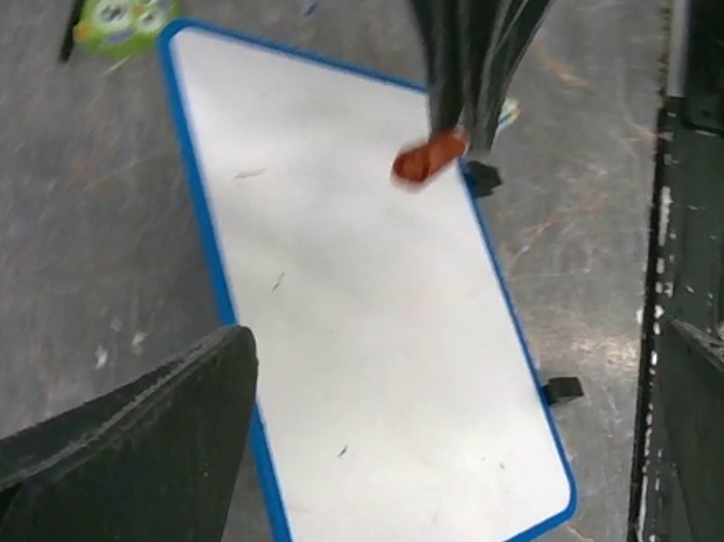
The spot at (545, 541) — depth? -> Approximately 17.2 inches.
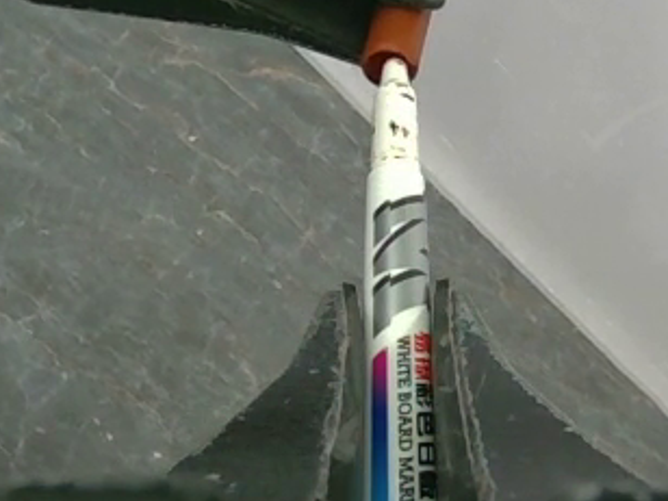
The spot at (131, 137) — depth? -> Approximately 24.7 inches.
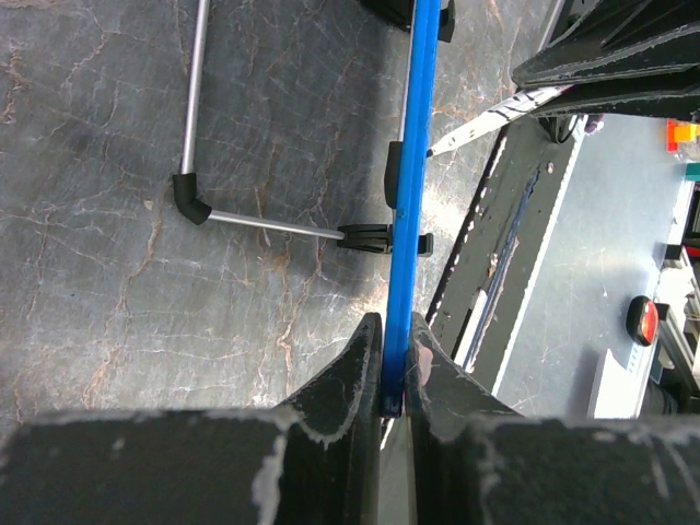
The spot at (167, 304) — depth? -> Approximately 9.4 inches.
